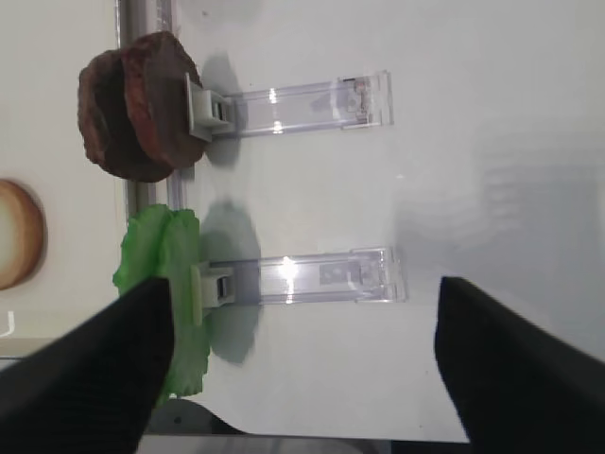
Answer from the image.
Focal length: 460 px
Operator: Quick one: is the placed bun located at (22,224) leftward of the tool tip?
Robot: Yes
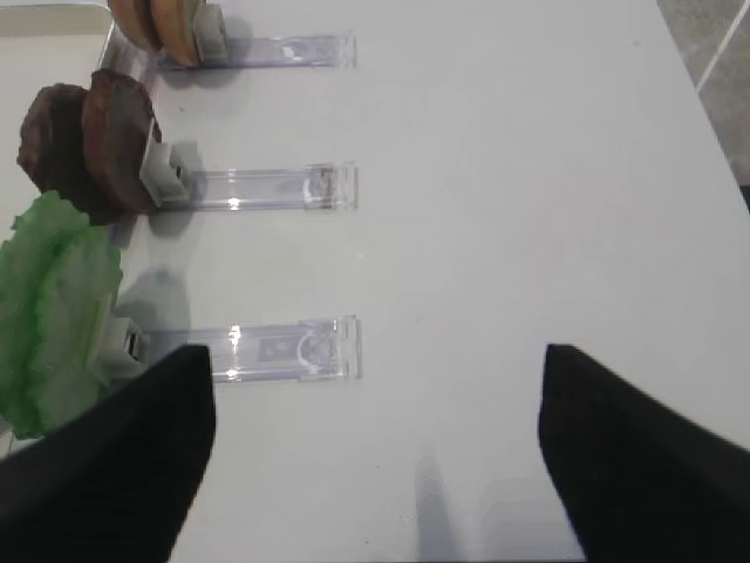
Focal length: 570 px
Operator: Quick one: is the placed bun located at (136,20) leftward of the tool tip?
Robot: Yes
